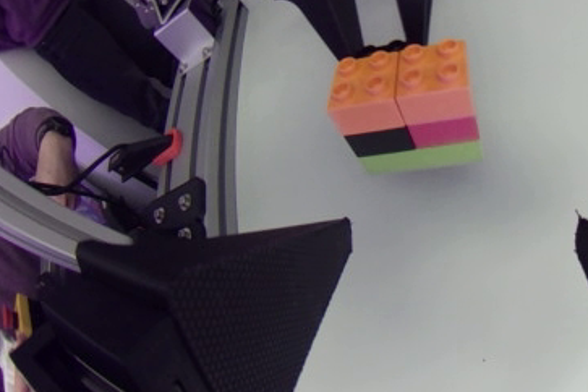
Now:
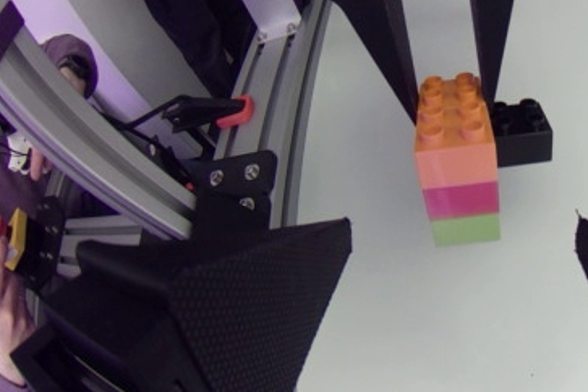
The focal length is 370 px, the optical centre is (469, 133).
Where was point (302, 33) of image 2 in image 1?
[216, 54]
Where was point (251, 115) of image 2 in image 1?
[181, 147]
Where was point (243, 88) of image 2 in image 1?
[173, 122]
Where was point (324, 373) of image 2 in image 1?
hidden
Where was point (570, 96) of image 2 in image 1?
[483, 50]
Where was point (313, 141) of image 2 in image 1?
[242, 158]
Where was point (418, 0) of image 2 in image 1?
out of view
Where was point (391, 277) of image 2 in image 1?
hidden
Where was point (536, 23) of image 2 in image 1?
out of view
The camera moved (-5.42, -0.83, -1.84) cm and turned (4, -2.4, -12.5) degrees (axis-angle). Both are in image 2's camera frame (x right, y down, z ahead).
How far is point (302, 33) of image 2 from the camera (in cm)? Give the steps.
In image 1: (216, 54)
Lens distortion: too large to triangulate
Estimated depth ≈ 35.7 cm
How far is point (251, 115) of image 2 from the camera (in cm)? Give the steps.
In image 1: (181, 147)
Lens distortion: too large to triangulate
Estimated depth ≈ 29.5 cm
